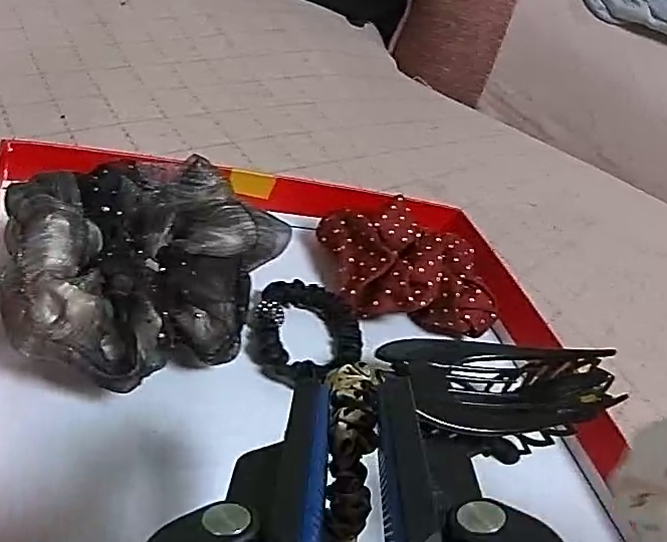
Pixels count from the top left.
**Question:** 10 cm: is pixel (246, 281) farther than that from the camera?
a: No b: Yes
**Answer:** b

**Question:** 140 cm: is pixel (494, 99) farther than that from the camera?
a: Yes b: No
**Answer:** b

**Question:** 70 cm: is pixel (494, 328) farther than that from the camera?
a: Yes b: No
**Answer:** b

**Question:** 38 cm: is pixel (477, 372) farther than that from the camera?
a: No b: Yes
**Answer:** a

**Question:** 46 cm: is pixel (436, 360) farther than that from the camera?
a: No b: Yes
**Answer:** a

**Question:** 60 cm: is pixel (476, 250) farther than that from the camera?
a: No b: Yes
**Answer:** a

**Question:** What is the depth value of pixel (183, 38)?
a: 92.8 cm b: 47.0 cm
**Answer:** b

